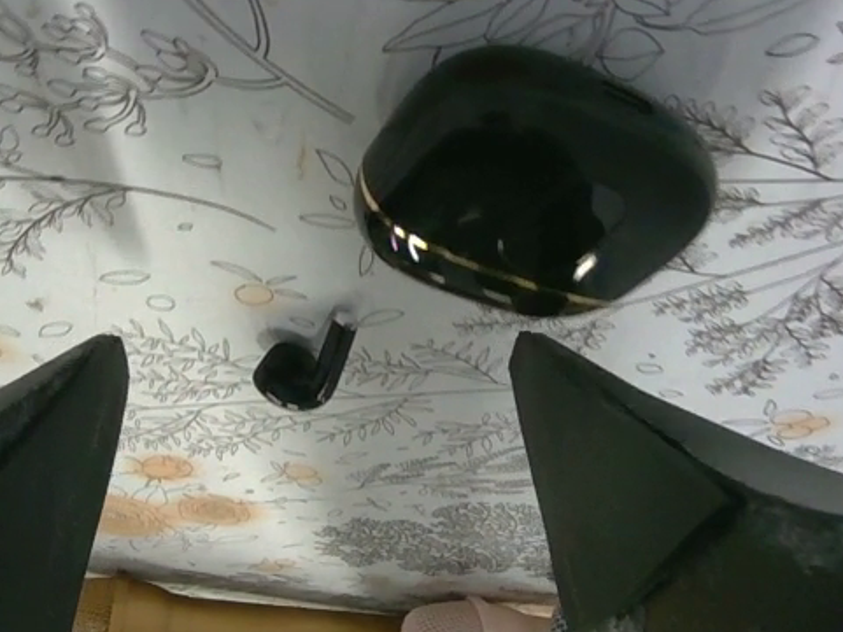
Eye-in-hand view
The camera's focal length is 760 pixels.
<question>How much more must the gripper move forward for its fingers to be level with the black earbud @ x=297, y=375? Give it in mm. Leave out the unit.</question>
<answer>12</answer>
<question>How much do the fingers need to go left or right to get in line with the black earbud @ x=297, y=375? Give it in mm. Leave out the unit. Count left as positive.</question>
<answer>5</answer>
